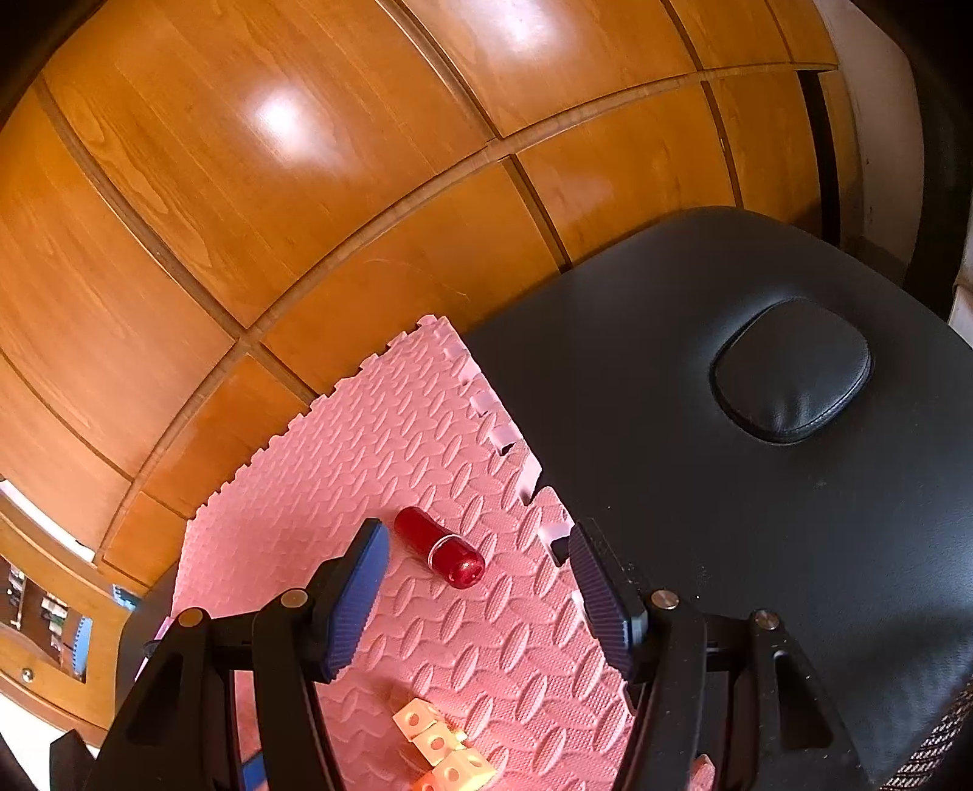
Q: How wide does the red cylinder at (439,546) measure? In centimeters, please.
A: About 2.6 cm across.
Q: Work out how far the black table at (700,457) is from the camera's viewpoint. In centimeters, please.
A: Its depth is about 20.8 cm.
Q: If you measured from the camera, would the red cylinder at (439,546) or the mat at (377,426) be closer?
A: The red cylinder, I think.
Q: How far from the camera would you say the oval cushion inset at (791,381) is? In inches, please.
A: I'd say 7.6 in.
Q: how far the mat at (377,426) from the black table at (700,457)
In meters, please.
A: I'd say 0.283 m.
